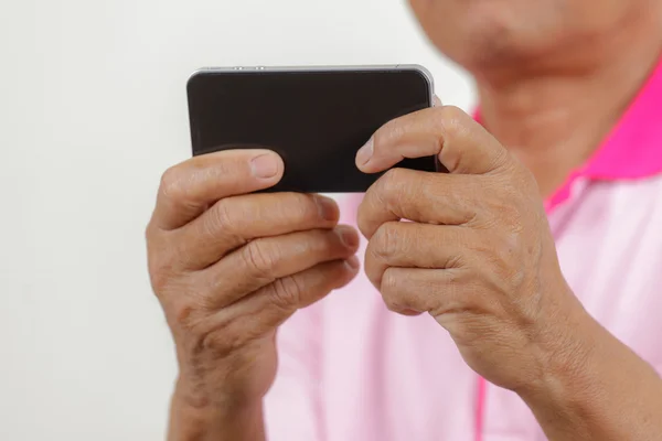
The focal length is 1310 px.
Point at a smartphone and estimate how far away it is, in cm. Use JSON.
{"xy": [306, 118], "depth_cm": 67.8}
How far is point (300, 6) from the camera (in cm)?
89.1
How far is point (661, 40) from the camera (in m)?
0.763
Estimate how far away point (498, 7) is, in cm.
72.7
